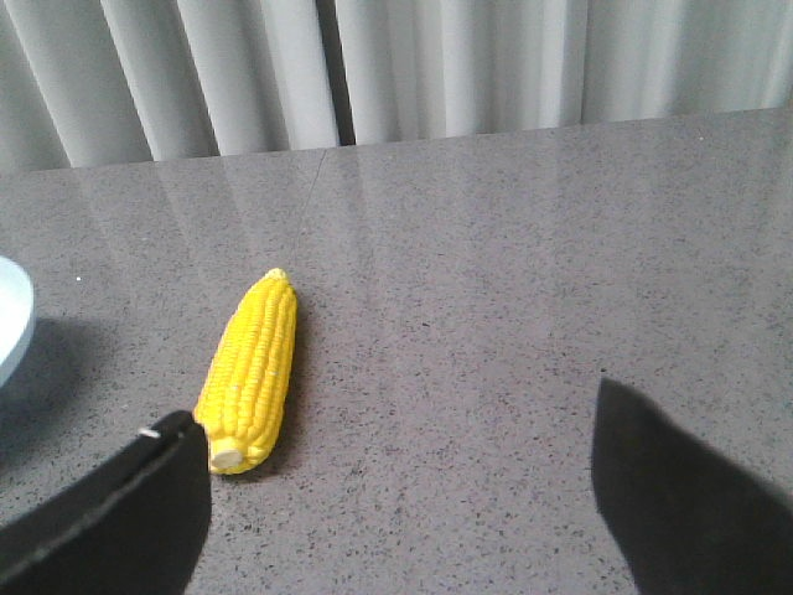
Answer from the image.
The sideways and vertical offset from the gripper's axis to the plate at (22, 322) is 23.1 cm to the left and 8.4 cm down.
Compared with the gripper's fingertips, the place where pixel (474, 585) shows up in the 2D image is lower.
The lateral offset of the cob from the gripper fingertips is 8.8 cm to the left.
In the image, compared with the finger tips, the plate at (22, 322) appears higher.
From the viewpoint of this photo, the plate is 37.6 cm away.
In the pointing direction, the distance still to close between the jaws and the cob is 19.4 cm.
